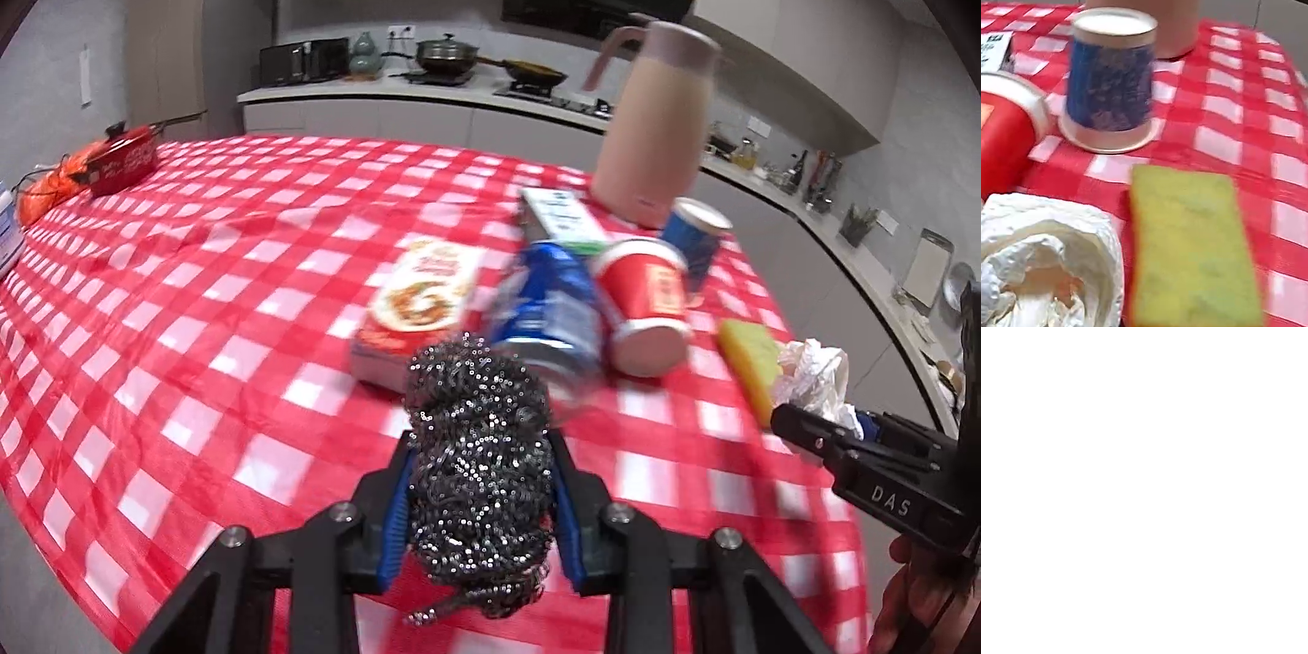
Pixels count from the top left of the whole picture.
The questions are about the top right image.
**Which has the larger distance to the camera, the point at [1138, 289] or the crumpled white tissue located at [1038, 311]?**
The point at [1138, 289].

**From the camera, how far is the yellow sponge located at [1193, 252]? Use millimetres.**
176 mm.

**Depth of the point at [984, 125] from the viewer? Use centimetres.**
17.5 cm.

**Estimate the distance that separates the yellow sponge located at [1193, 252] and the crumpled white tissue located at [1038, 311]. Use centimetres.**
10.0 cm.

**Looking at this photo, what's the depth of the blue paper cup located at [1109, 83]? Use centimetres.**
22.6 cm.

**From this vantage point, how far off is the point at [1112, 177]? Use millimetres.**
236 mm.

